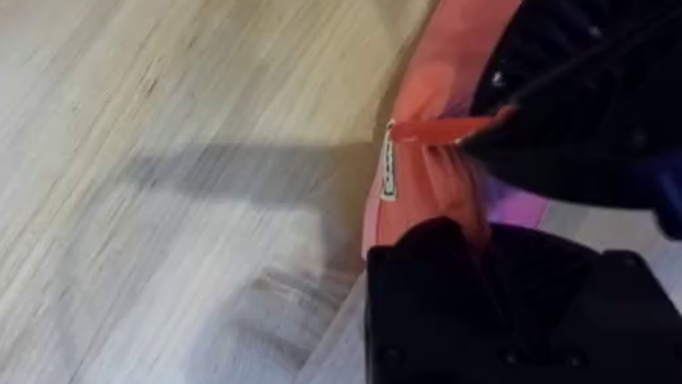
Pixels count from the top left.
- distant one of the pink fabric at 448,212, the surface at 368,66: the surface at 368,66
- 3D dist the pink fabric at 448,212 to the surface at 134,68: 182 mm
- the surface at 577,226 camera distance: 274 mm
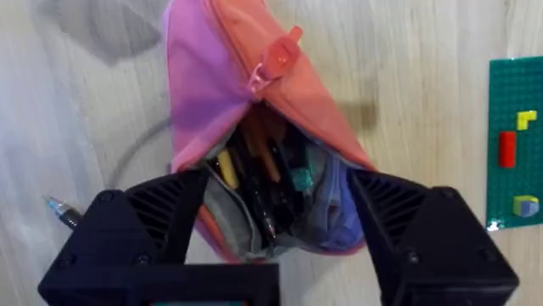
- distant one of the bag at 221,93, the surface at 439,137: the surface at 439,137
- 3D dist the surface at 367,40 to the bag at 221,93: 139 mm
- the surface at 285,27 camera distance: 256 mm
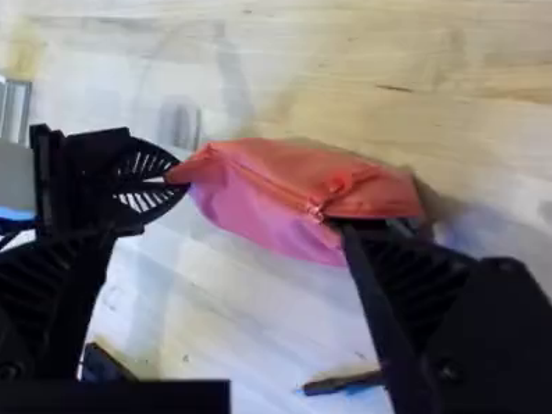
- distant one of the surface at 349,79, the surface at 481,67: the surface at 349,79
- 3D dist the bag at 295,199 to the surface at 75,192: 181 mm
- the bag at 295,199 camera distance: 348 mm
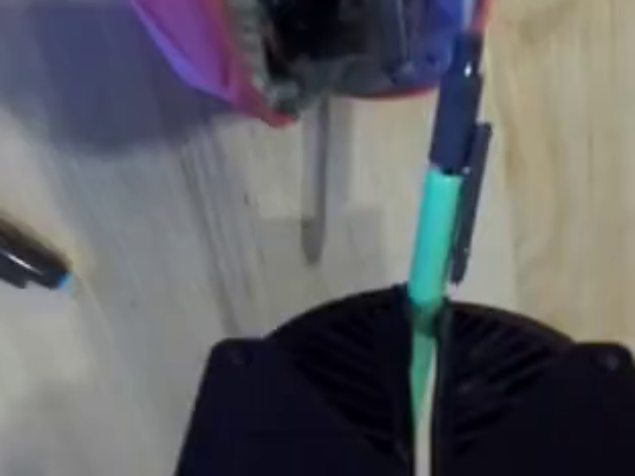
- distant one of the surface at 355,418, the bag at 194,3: the bag at 194,3
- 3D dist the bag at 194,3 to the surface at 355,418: 111 mm
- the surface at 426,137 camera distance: 312 mm
